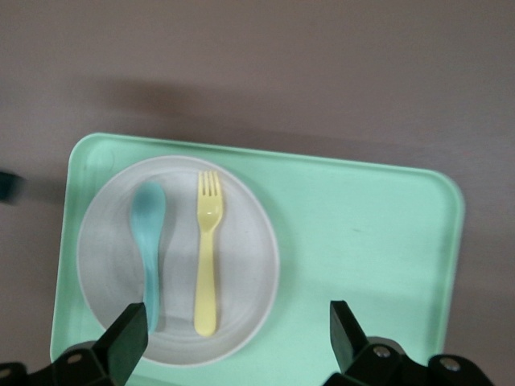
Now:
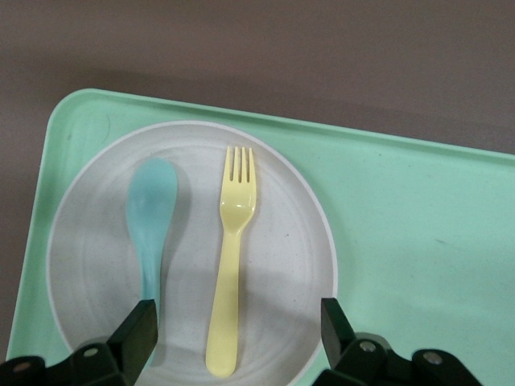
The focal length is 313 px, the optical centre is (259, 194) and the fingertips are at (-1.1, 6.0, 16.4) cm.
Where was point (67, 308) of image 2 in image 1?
[93, 293]
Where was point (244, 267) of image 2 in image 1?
[217, 256]
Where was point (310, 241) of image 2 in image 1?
[262, 235]
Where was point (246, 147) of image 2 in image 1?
[212, 171]
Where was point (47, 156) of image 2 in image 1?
[70, 183]
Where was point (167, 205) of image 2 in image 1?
[159, 215]
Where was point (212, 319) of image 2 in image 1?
[196, 296]
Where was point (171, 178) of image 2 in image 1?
[161, 196]
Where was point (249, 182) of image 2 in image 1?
[216, 195]
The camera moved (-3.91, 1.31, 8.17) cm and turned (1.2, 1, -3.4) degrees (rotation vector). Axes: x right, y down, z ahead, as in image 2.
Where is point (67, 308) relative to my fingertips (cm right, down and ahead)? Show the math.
Same point in image 1: (93, 293)
Lens distortion: small
With the camera's turn undone = (93, 293) rotated by (-1.2, -1, 3.4) degrees = (79, 291)
Parallax in y = 291 - 308 = -17 px
Pixels from centre = 291 - 194 = 97 px
Depth = (focal length * move down - pixels from centre * move ahead) / parallax = (313 * 1.31 - 97 * 8.17) / (-17) = (410.03 - 792.49) / (-17) = -382.46 / (-17) = 22.5 cm
Right of the camera ~ -14.0 cm
Down from the camera ~ 8.3 cm
Offset = (right, down, depth) - fingertips = (-14.0, 8.3, 22.5) - (-1.1, 6.0, 16.4) = (-12.9, 2.3, 6.1) cm
Between the fingers? no
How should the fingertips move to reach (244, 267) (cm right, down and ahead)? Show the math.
Same point in image 1: (217, 256)
Lens distortion: small
With the camera's turn undone = (217, 256) rotated by (-1.2, -1, 3.4) degrees = (207, 260)
Parallax in x = 207 - 244 = -37 px
Pixels from centre = 207 - 259 = -52 px
Depth = (focal length * move right - pixels from centre * move ahead) / parallax = (313 * (-3.91) - (-52) * 8.17) / (-37) = (-1223.83 - (-424.84)) / (-37) = -798.99 / (-37) = 21.6 cm
Right of the camera = (x - centre x) * depth / focal length = (244 - 259) * 21.6 / 313 = -1.0 cm
Down from the camera = (y - centre y) * depth / focal length = (267 - 194) * 21.6 / 313 = 5.0 cm
Offset = (right, down, depth) - fingertips = (-1.0, 5.0, 21.6) - (-1.1, 6.0, 16.4) = (0.1, -1.0, 5.2) cm
Between the fingers? no
